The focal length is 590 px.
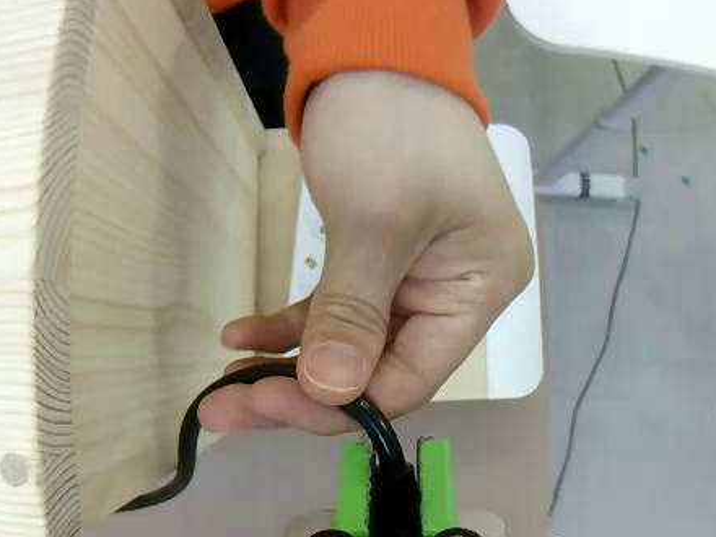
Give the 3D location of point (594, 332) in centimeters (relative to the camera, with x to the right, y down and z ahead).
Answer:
(58.6, 15.3, 137.7)

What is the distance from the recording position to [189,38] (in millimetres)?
235

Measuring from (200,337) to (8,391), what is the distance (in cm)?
15.0

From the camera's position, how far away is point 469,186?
6.73 inches

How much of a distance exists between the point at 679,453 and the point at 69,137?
1576mm

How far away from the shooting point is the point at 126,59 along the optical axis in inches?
6.66

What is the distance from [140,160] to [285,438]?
310mm

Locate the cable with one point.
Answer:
[379, 461]

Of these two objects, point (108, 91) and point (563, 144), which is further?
point (563, 144)

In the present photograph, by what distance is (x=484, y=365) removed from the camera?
0.404 metres

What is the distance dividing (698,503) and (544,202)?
2.980ft

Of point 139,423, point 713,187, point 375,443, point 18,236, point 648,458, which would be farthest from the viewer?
point 713,187

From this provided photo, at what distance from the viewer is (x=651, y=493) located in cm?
131.0

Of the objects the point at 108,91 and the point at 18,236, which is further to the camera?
the point at 108,91

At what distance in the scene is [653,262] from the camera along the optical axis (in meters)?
1.396

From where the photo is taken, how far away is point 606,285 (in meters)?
1.392

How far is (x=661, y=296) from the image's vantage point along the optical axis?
138.2 cm

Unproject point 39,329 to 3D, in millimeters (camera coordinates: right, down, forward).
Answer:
(-73, 13, 121)
